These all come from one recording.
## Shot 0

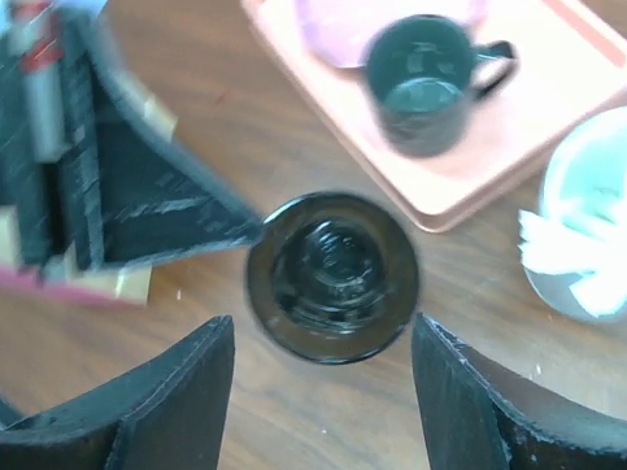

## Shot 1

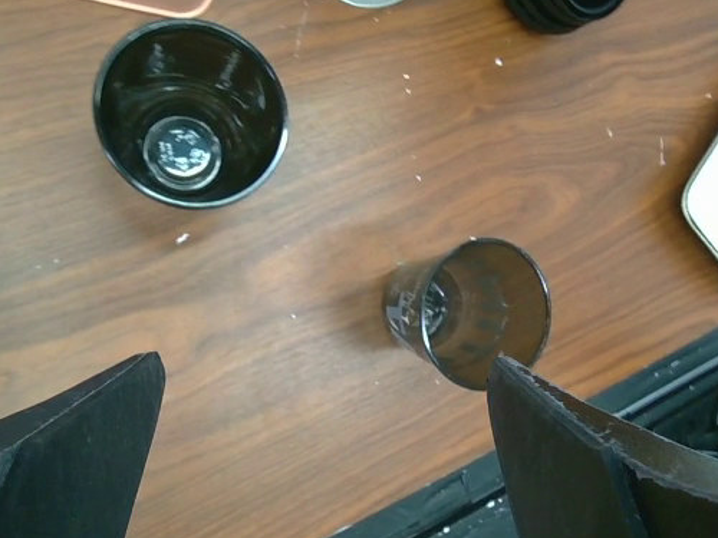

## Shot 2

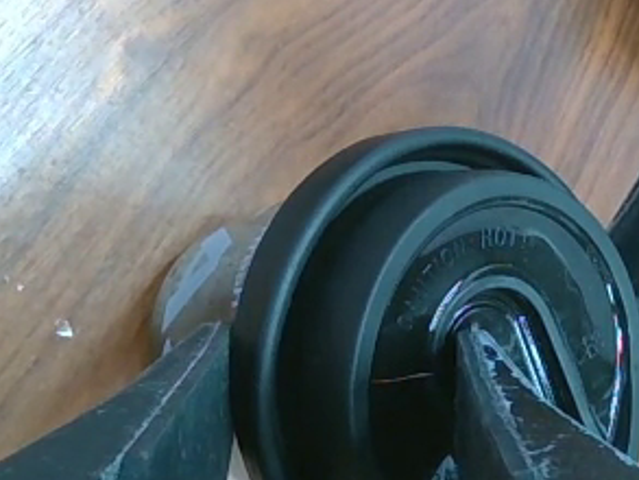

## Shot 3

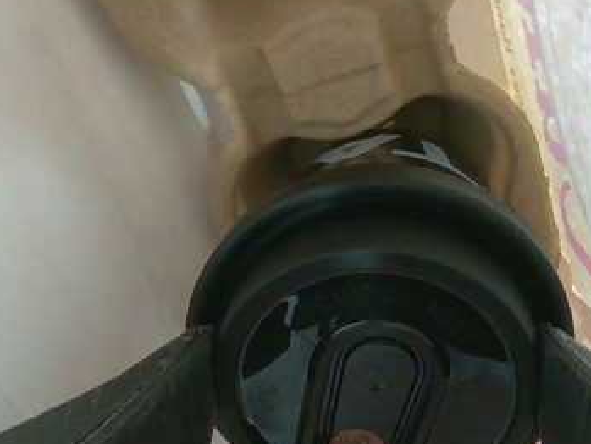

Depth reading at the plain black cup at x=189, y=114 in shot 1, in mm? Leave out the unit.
342
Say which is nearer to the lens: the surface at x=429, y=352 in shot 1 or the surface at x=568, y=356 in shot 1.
surface at x=429, y=352 in shot 1
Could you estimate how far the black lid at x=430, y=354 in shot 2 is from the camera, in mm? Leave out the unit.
142
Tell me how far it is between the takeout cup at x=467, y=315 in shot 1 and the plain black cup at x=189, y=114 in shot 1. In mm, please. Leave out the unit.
230
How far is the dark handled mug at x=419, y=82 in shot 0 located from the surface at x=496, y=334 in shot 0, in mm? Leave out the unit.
235
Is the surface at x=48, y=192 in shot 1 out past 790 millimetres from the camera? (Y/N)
N
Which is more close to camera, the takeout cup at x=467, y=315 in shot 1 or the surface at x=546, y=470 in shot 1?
surface at x=546, y=470 in shot 1
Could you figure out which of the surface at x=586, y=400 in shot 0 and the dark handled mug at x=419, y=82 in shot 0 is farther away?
dark handled mug at x=419, y=82 in shot 0
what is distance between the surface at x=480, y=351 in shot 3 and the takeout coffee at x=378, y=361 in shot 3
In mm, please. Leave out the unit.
21
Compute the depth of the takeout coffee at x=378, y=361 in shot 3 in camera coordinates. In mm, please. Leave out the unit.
135
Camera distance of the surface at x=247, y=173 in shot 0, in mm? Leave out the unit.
549
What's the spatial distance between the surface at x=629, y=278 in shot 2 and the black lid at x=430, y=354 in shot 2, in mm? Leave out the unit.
51
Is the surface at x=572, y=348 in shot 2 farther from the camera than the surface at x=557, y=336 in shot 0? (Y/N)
N
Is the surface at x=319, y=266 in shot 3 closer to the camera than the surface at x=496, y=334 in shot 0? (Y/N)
Y
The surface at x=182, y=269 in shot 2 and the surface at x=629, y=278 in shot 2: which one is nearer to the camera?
surface at x=629, y=278 in shot 2
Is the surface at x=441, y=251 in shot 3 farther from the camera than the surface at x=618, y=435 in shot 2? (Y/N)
N
